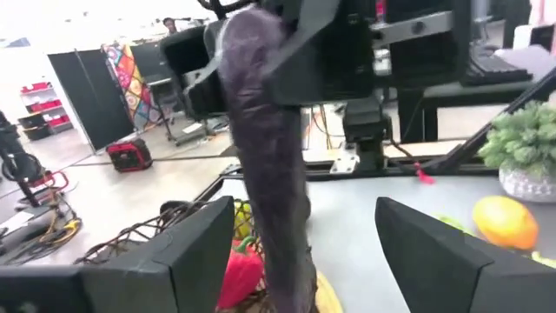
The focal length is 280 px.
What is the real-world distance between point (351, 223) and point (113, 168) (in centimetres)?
419.2

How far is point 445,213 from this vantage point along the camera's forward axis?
16.99 inches

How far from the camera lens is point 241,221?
422 mm

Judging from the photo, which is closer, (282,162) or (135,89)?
(282,162)

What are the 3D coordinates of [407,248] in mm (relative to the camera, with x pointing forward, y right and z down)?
(84, 38, 27)

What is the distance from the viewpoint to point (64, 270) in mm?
36

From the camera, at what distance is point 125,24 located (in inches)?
166.07

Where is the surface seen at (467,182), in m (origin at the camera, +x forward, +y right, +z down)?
(0.491, 0.329, 0.040)

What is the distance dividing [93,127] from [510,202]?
4.652m

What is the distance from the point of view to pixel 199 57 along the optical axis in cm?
19.7

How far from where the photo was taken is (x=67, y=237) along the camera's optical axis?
2.414 m

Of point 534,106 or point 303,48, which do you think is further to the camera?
point 534,106

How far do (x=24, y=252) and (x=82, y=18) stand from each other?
3.334 m

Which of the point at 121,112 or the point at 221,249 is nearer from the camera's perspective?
the point at 221,249

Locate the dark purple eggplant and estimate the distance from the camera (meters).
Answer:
(264, 156), 0.121 meters

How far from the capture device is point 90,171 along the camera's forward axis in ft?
13.050

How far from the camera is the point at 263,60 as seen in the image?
0.363ft

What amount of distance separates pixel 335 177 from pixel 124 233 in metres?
0.401
